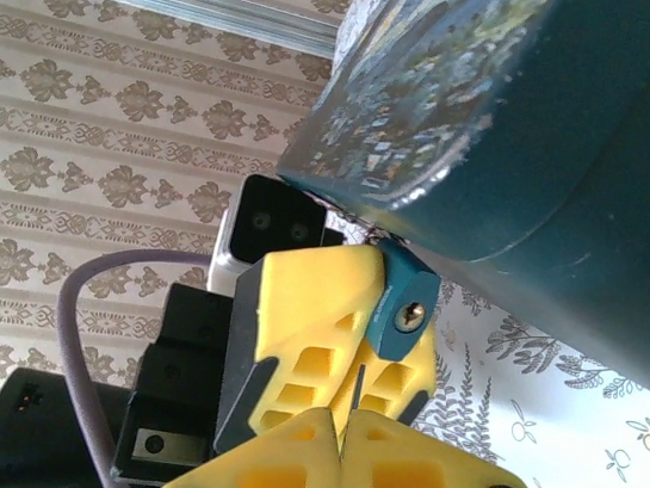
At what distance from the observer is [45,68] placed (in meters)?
0.73

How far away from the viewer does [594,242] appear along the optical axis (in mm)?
67

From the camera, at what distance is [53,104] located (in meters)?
0.73

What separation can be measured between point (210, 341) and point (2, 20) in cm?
80.6

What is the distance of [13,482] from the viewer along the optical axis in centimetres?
17.9

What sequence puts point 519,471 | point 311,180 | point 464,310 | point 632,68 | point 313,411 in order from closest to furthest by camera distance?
point 632,68 → point 313,411 → point 311,180 → point 519,471 → point 464,310

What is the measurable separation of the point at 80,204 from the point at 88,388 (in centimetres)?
64.1

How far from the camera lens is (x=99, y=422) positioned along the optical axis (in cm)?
15.5

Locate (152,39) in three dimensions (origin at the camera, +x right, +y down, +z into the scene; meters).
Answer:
(-0.284, -0.334, 0.774)

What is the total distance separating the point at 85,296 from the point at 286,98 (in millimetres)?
459

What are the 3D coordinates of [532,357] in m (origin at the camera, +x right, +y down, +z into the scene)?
(0.089, 0.049, 0.196)

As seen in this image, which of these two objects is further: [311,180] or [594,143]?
[311,180]

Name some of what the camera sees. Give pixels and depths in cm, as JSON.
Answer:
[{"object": "small blue-teal padlock", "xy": [403, 310], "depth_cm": 11.2}, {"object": "key", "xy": [358, 390], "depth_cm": 12.6}]

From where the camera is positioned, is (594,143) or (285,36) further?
(285,36)

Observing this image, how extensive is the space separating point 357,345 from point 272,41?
80.1cm

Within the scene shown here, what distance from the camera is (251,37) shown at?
32.10 inches

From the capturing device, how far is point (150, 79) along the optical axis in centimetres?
76.6

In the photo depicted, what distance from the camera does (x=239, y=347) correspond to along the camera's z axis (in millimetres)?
137
